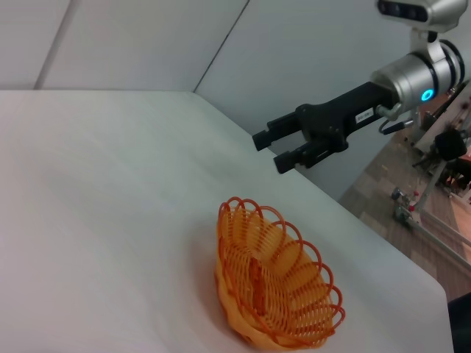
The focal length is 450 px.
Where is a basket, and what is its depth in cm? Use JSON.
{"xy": [274, 293], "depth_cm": 45.0}
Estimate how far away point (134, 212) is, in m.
0.450
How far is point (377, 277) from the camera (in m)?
0.659
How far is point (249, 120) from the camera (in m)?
0.914
